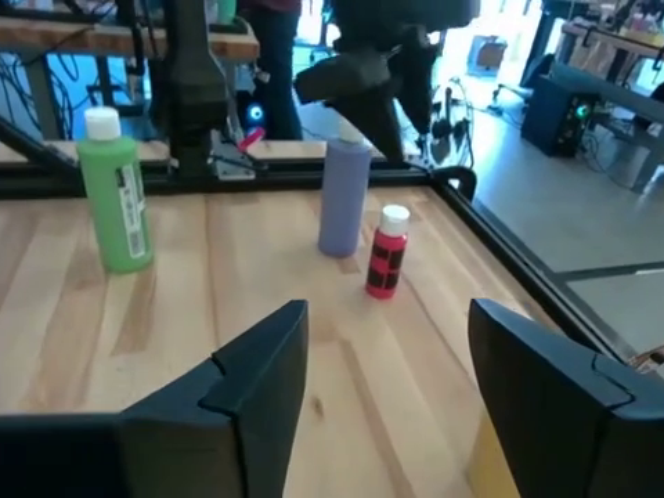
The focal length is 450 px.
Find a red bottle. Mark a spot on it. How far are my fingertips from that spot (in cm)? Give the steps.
Where the fingertips would meet: pixel (399, 321), depth: about 10.9 cm
Red bottle: pixel (390, 235), depth: about 44.8 cm
Ahead = object depth - fingertip depth = 44.8 - 10.9 = 33.9 cm
Right of the fingertips: about 2.4 cm
Down from the fingertips: about -2.7 cm
Distance = sqrt(ahead^2 + right^2 + down^2) = sqrt(33.9^2 + 2.4^2 + (-2.7)^2) = 34.1 cm
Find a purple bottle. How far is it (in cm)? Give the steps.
Pixel: (347, 158)
Opposite edges: (323, 185), (365, 191)
Size in pixels = sqrt((365 - 323)^2 + (191 - 185)^2) = 42 px
Actual size: about 4.7 cm
Depth = focal length * actual size / size in pixels = 450 * 4.7 / 42 = 50.4 cm
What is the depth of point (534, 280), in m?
0.526
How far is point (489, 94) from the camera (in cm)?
446.5
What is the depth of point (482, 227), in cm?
61.4
